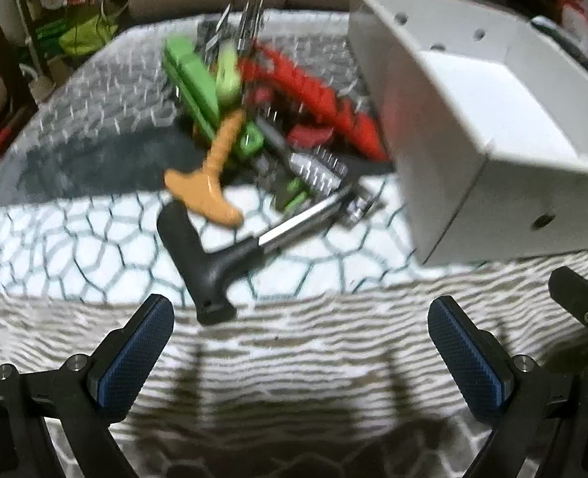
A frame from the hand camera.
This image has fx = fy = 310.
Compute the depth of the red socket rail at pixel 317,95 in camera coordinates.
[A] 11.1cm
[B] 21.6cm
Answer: B
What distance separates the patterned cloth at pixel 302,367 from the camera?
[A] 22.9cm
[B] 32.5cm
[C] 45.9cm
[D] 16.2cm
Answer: D
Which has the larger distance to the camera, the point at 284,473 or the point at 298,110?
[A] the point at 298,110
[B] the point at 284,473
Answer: A
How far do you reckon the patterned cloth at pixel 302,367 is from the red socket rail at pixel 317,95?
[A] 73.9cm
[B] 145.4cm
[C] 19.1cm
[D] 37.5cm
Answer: C
